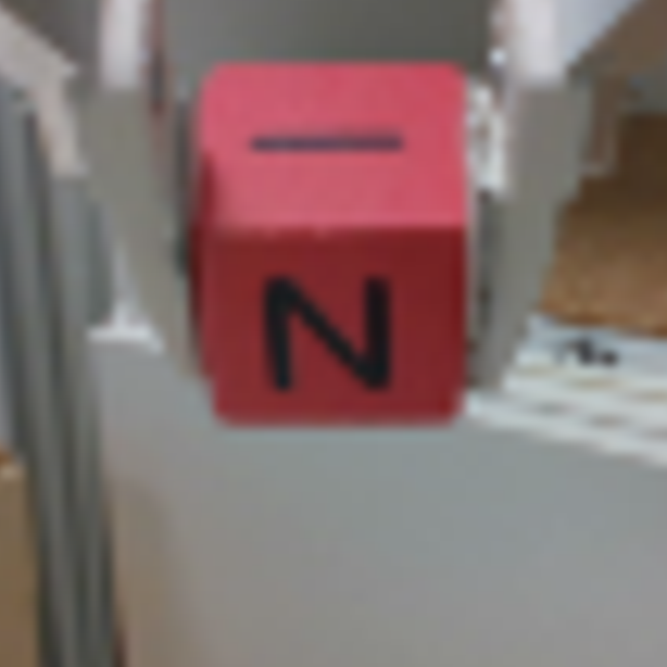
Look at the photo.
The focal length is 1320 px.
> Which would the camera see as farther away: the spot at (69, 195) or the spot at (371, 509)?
The spot at (69, 195) is the farther one.
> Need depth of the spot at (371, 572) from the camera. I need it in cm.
Somewhere near 35.8cm.
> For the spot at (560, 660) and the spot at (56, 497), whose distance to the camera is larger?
The spot at (56, 497), by depth.
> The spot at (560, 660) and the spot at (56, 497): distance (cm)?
Just about 52.7cm.
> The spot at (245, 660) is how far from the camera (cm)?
It's roughly 39.9cm from the lens.
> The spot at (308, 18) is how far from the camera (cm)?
50.1cm from the camera.
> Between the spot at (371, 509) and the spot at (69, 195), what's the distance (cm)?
Roughly 42.0cm in a straight line.
